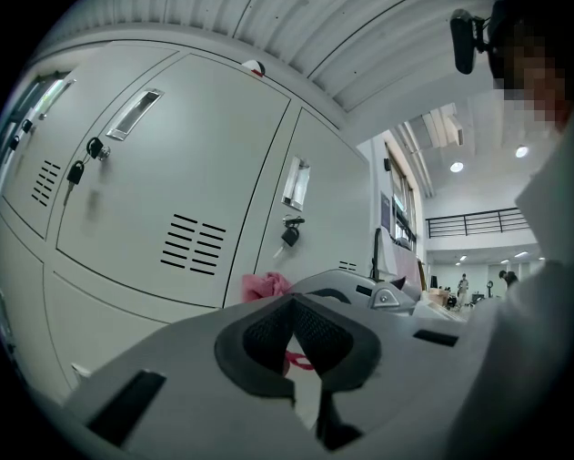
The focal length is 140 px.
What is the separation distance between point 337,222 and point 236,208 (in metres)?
0.201

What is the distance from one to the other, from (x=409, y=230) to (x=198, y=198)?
4187mm

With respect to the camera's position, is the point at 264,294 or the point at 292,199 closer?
the point at 264,294

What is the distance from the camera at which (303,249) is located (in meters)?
0.228

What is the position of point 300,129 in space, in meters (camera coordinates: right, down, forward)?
(0.028, -0.208, 0.247)

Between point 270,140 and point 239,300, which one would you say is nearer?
point 239,300

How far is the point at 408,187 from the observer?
135.52 inches

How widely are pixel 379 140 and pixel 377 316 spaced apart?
2656mm

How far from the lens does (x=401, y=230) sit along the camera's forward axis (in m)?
2.546

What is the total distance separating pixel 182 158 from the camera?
140mm

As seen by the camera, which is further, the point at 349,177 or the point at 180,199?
the point at 349,177

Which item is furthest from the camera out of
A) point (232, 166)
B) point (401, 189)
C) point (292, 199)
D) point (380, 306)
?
point (401, 189)

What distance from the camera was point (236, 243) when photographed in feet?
0.569

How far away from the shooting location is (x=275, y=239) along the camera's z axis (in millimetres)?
203

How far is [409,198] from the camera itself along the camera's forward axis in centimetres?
339.3

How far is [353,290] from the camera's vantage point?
11.7cm

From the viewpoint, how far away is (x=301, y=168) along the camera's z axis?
0.786 ft

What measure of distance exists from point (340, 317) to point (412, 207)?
16.921ft

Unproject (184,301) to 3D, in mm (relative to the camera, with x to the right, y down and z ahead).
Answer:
(-125, 88, 134)

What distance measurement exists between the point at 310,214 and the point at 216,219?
0.155 metres

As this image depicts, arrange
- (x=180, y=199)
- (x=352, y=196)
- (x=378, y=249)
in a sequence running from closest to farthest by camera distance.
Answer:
(x=180, y=199)
(x=352, y=196)
(x=378, y=249)

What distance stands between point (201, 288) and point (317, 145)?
1.095ft

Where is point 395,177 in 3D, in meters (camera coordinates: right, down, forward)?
(2.903, -1.415, 2.975)
